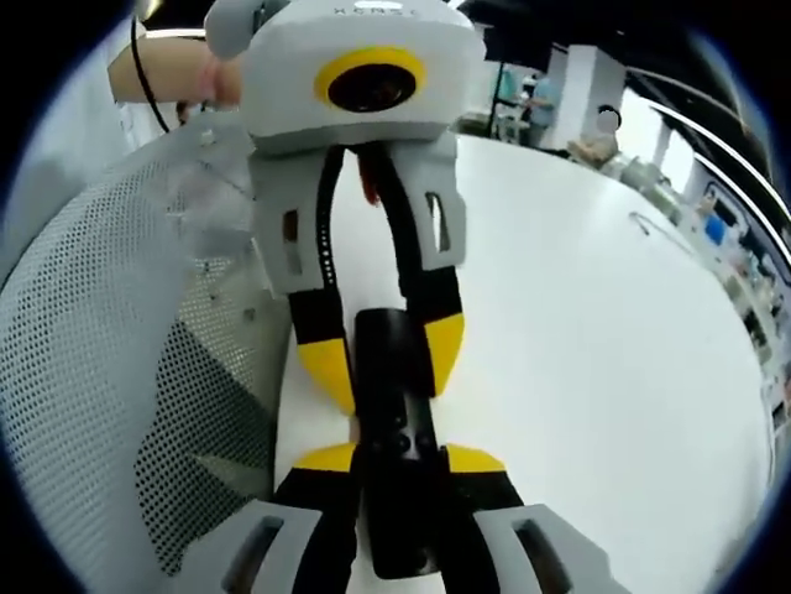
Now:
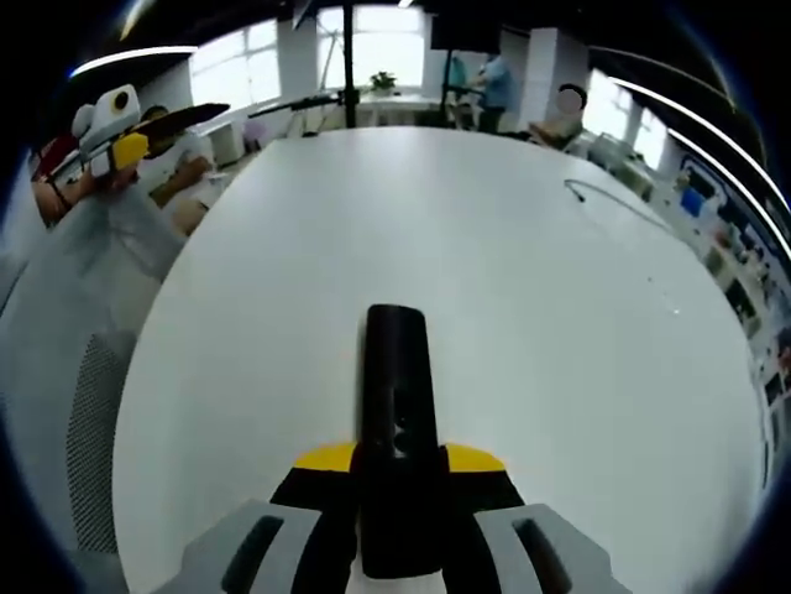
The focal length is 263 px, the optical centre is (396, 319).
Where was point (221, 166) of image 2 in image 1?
hidden
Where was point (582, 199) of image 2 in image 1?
[645, 233]
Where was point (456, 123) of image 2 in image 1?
[500, 134]
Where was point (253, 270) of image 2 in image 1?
hidden
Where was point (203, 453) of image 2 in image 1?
hidden
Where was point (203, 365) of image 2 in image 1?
hidden
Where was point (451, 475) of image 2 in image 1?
on the gripper
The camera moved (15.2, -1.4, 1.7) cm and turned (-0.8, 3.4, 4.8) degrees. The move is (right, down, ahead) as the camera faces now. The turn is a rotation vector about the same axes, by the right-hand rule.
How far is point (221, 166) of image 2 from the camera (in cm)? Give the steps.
Match in image 1: hidden, so can't triangulate
Estimated depth ≈ 284.1 cm
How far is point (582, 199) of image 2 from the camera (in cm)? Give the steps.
Match in image 1: (645, 233)
Lens distortion: too large to triangulate
Estimated depth ≈ 35.1 cm
